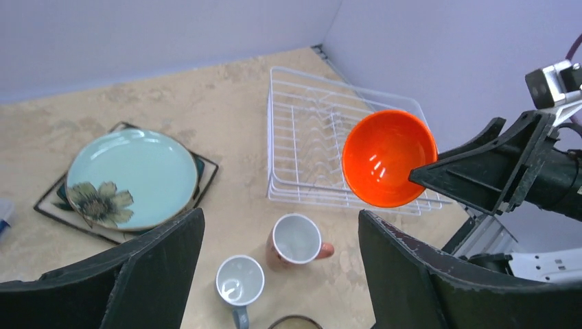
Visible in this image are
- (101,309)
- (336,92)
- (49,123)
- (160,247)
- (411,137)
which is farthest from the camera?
(336,92)

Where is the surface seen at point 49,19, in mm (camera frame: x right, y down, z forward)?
(-413, -247, 495)

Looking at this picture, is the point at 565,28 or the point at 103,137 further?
the point at 565,28

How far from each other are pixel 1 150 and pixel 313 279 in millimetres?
580

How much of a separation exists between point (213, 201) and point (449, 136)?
25.28 inches

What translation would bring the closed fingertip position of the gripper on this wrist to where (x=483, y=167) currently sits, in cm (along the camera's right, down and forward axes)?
(18.7, -2.3, 13.2)

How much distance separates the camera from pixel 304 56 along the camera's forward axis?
3.080 ft

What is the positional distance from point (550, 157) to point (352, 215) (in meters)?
0.407

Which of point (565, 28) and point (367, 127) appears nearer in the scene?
point (367, 127)

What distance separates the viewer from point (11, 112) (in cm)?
53.6

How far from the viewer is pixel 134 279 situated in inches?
3.25

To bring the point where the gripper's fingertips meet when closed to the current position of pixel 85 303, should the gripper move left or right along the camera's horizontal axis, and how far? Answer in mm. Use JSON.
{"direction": "left", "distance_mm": 38}

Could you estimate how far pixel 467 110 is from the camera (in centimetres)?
74.3

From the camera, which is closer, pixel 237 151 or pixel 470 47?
pixel 237 151

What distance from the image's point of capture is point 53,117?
55.5cm

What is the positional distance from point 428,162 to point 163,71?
642 mm

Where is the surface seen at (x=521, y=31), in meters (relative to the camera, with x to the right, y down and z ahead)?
(0.472, -0.281, 0.611)

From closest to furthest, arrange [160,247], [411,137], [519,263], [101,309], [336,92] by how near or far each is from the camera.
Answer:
1. [101,309]
2. [160,247]
3. [411,137]
4. [519,263]
5. [336,92]

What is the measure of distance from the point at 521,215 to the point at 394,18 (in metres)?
0.613

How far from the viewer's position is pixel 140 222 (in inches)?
18.25

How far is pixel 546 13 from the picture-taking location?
57.3 cm

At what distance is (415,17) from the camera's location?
0.763m

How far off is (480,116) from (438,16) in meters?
0.268

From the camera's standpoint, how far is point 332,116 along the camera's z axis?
31.87 inches

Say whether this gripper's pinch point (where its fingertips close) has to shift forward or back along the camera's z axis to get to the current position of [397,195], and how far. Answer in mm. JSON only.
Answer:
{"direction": "forward", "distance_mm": 191}

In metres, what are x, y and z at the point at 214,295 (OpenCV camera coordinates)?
(-0.130, 0.209, 0.476)

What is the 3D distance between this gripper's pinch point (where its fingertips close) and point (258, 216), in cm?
44.1
